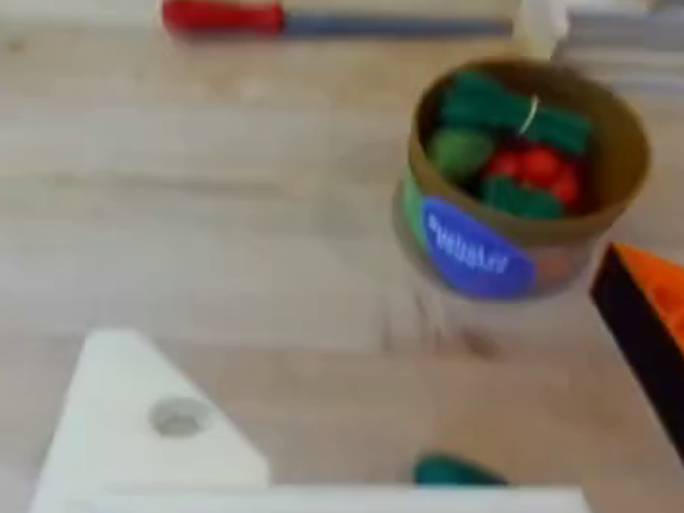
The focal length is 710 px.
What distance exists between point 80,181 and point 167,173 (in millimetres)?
65

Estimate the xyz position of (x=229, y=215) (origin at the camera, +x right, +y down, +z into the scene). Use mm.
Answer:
(-80, -29, 496)

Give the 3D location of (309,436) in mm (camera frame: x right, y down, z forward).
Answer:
(-20, 104, 411)

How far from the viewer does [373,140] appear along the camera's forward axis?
1.803 ft

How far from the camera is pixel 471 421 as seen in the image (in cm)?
42.7

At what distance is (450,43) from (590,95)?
19.4 cm

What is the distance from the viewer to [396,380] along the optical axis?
1.431 feet

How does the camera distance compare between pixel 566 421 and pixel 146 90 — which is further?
pixel 146 90

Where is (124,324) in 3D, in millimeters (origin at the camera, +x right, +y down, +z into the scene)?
(-139, 43, 440)

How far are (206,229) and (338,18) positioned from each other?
0.247m

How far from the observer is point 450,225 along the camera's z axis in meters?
0.418

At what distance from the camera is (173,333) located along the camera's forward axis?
0.439 metres

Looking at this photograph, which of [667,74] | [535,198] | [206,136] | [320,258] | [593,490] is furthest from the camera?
[667,74]

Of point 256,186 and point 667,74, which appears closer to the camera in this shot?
point 256,186

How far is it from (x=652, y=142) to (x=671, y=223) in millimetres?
80

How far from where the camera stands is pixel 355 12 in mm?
639

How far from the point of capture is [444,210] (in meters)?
0.409

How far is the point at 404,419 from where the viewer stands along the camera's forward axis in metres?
0.423

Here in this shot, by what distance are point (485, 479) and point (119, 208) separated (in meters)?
0.299

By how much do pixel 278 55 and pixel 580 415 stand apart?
369mm

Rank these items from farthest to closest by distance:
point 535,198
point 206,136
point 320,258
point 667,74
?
point 667,74 → point 206,136 → point 320,258 → point 535,198

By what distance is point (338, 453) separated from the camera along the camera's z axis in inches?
16.03

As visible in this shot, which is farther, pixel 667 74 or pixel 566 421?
pixel 667 74
